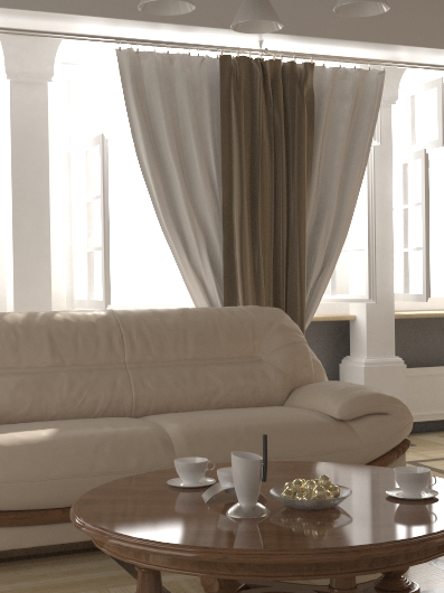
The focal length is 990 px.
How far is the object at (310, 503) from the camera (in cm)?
272.2
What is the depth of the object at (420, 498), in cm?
282.1
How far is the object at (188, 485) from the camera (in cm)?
302.8
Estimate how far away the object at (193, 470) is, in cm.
303.2
